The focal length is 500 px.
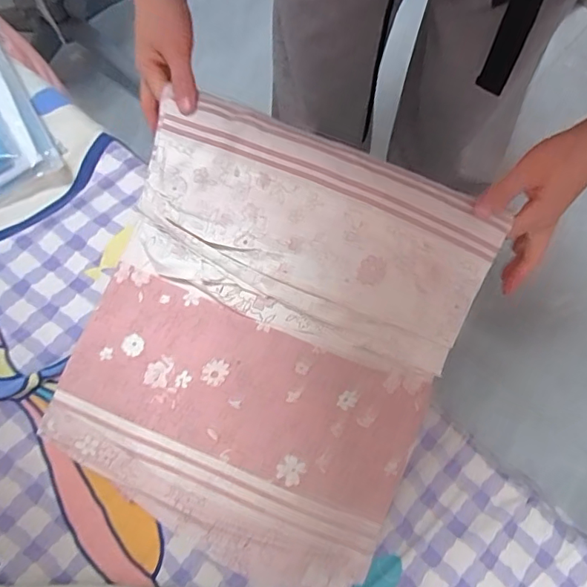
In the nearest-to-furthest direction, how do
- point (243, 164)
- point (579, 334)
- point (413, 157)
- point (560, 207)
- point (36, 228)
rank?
point (560, 207), point (243, 164), point (36, 228), point (413, 157), point (579, 334)

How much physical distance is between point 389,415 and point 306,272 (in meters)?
0.160

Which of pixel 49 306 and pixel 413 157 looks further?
pixel 413 157

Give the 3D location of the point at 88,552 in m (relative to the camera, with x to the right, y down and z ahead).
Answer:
(-0.190, 0.242, 0.455)

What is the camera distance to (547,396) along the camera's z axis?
1.044m

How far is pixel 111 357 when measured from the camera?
0.493 m

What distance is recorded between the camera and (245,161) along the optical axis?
49.4cm

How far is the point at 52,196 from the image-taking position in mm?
572

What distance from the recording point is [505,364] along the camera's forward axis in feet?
3.588

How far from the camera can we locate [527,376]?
1.078 m

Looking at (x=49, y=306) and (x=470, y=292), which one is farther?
(x=49, y=306)

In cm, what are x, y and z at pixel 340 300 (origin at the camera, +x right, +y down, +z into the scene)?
(4.6, 0.9, 48.4)

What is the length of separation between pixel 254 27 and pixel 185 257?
112.4cm

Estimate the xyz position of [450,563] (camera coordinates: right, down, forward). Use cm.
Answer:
(14.6, 25.0, 43.8)

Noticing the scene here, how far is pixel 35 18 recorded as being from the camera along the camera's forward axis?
4.123 feet

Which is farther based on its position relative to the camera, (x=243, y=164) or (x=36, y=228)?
(x=36, y=228)

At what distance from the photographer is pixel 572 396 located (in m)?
1.037

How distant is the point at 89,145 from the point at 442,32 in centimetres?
42.9

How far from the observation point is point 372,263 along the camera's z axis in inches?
18.58

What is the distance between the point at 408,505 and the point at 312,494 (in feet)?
0.316

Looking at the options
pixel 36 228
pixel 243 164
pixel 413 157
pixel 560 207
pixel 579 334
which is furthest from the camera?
pixel 579 334

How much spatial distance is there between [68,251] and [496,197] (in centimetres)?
43.6

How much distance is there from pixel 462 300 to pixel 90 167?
440 mm
